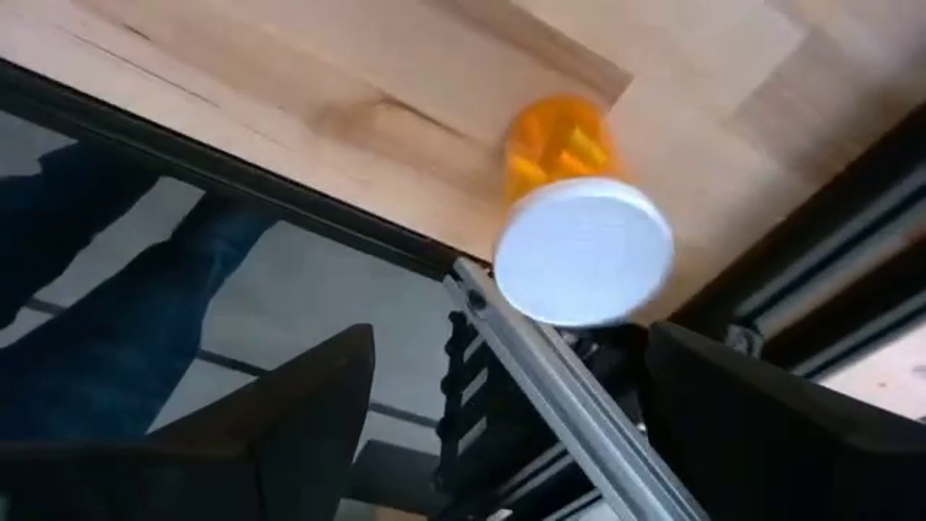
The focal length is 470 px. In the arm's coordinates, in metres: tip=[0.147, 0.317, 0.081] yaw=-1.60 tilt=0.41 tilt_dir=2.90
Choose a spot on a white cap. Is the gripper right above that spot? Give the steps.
White cap: pixel (572, 217)
Going straight down, the gripper lands at: (519, 282)
Gap right in the picture: about 0.011 m
Gap up in the picture: about 0.020 m
Picture right, in the arm's axes = (cos(yaw), sin(yaw)) = (cos(-1.60), sin(-1.60)) = (-0.029, -1.000)
Picture up, in the arm's axes = (-sin(yaw), cos(yaw)) = (1.000, -0.029)
Move = gap right * picture right + gap up * picture up = 0.011 * (-0.029, -1.000) + 0.020 * (1.000, -0.029) = (0.020, -0.012) m
New position = tip + move = (0.147, 0.317) + (0.020, -0.012) = (0.167, 0.305) m
Distance to move = sqrt(0.020^2 + (-0.012)^2) = 0.023 m
Lined up (within 0.02 m)? 0.023 >= 0.02, so no
